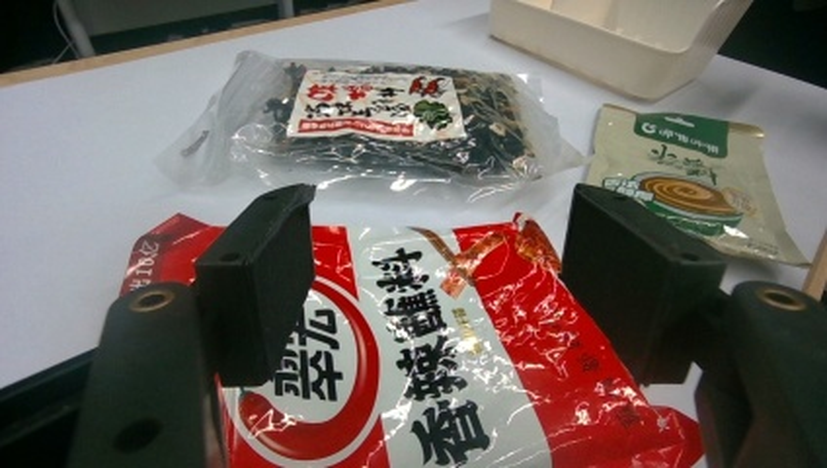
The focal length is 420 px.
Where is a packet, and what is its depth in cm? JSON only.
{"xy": [675, 160], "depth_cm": 31.3}
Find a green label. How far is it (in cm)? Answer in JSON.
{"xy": [691, 131], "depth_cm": 35.1}
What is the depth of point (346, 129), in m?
0.283
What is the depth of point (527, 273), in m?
0.213
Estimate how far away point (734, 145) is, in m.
0.342
